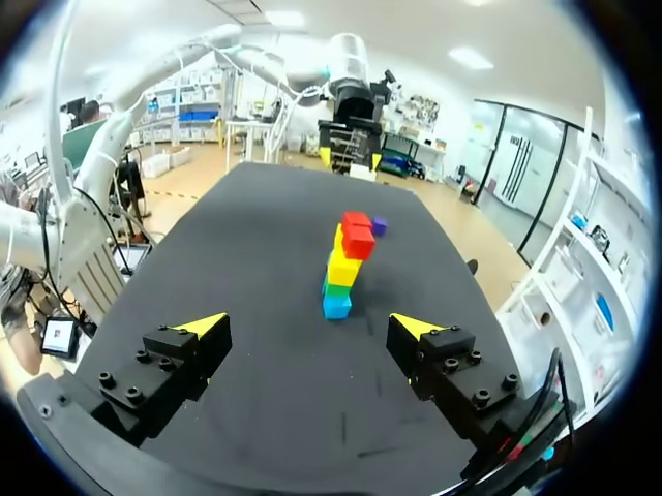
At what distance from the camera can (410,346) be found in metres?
0.075

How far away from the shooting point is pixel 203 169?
2.616m

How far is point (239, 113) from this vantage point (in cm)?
359.9

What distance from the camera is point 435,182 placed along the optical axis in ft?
13.673

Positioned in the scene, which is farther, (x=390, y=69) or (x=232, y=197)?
(x=390, y=69)

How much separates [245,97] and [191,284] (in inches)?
173.20

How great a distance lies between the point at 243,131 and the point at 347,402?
4.097m

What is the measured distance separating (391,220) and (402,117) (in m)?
4.235

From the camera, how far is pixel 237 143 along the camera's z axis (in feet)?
12.229

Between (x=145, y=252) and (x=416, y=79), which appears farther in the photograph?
(x=416, y=79)

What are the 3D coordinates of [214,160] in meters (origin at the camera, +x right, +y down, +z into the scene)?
(-1.559, -1.221, 2.939)

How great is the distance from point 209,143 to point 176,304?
4.562 m

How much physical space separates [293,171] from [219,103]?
3961 millimetres

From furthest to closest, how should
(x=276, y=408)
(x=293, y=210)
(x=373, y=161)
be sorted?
(x=293, y=210) → (x=373, y=161) → (x=276, y=408)

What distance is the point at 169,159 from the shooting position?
2404 millimetres

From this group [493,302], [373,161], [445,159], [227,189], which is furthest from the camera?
[445,159]

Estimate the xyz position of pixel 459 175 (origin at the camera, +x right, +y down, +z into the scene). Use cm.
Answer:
(329.2, -150.0, 409.1)

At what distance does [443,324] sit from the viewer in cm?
29.8

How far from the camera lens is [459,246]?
2101 mm

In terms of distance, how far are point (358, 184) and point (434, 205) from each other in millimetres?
2801

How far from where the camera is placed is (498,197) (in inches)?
117.85

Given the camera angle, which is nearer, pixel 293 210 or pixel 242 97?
pixel 293 210

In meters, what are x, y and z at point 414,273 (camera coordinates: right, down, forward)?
(0.192, 0.065, 0.397)
